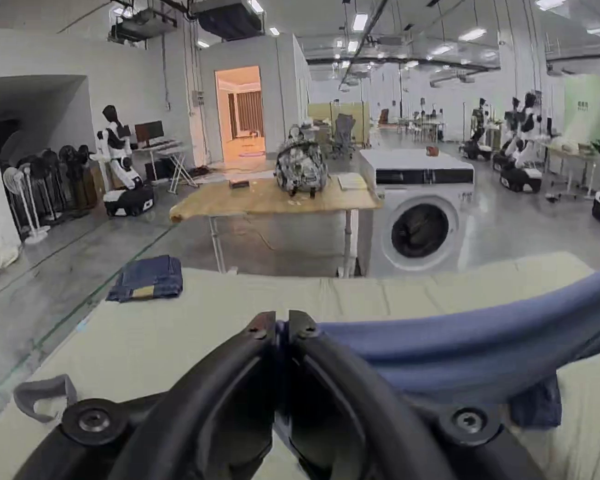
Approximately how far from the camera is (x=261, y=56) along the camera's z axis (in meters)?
4.938

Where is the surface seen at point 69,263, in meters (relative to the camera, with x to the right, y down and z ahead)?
(-2.344, 0.353, 2.007)

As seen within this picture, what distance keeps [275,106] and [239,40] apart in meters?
1.888

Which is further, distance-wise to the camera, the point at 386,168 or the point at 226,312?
the point at 386,168

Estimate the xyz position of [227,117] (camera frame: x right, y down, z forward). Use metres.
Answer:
(-1.828, -3.060, 5.930)

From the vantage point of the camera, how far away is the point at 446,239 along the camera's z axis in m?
1.393

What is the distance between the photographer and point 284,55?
16.188 feet

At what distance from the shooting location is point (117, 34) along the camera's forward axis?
323.0 cm

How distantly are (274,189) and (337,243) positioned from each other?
1127 mm

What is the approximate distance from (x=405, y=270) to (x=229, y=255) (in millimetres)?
1448

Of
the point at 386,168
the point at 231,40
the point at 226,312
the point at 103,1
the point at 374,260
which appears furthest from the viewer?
the point at 231,40

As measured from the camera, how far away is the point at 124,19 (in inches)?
115.01

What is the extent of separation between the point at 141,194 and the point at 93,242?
95.9 cm

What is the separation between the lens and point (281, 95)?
5.370m

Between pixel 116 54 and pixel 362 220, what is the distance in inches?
216.37

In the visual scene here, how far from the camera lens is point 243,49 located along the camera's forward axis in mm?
4871

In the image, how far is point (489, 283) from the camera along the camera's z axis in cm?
77.4

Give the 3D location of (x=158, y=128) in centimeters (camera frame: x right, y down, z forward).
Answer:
(-295.9, -226.9, 458.6)

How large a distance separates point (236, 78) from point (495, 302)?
6720 mm

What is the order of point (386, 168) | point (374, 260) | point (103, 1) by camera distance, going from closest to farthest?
point (386, 168) → point (374, 260) → point (103, 1)

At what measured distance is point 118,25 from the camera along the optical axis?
3001 mm

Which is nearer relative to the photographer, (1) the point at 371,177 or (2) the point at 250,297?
(2) the point at 250,297

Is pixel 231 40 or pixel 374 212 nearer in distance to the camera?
pixel 374 212
